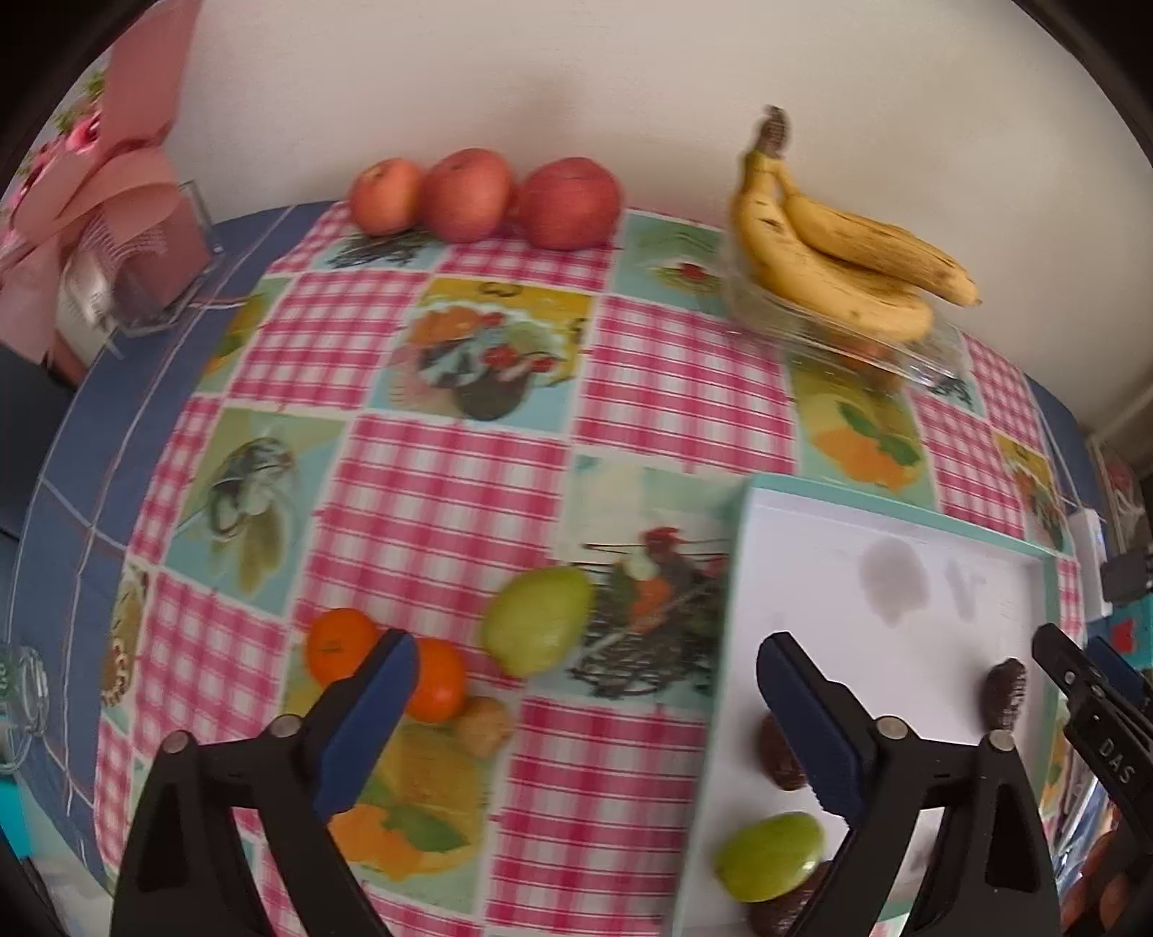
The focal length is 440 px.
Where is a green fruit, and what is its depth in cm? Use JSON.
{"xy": [538, 616], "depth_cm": 16.3}
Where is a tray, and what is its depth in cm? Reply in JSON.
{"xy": [902, 600], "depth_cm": 20.1}
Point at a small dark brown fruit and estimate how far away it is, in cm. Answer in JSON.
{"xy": [778, 762], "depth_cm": 15.1}
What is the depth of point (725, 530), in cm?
21.5
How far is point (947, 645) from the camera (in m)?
0.192
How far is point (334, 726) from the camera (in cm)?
6.9
